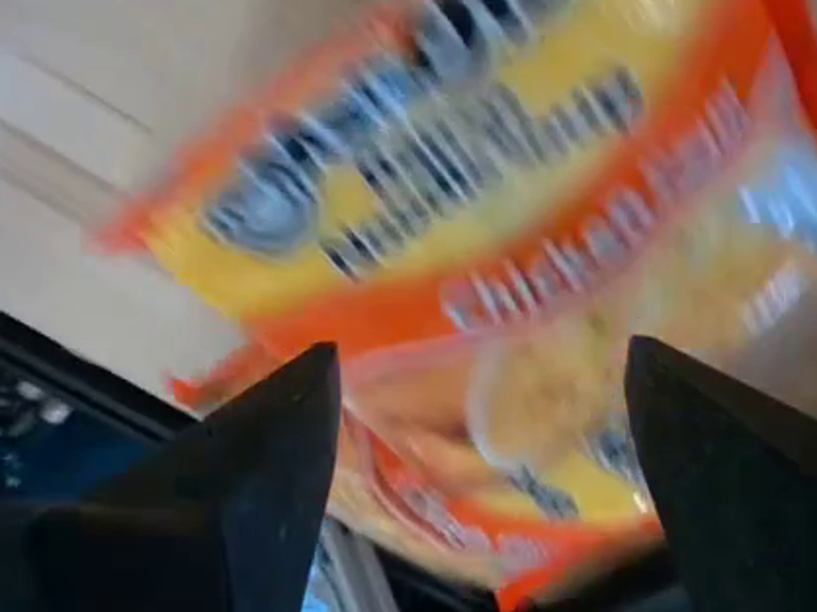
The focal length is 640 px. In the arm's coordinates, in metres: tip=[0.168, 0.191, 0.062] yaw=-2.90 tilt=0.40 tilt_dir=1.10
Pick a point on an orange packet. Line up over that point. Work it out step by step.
Orange packet: at (540, 245)
Going straight down, the gripper lands at: (504, 289)
Error right in the picture ≈ 0.006 m
Error up in the picture ≈ 0.010 m
Picture right, in the arm's axes = (cos(yaw), sin(yaw)) = (cos(-2.90), sin(-2.90)) = (-0.971, -0.239)
Picture up, in the arm's axes = (-sin(yaw), cos(yaw)) = (0.239, -0.971)
Move = error right * picture right + error up * picture up = 0.006 * (-0.971, -0.239) + 0.010 * (0.239, -0.971) = (-0.003, -0.011) m
Goal = tip + move = (0.168, 0.191) + (-0.003, -0.011) = (0.165, 0.180) m
Length of the move = sqrt((-0.003)^2 + (-0.011)^2) = 0.011 m
Already lined up (within 0.02 m)? 0.011 < 0.02, so yes
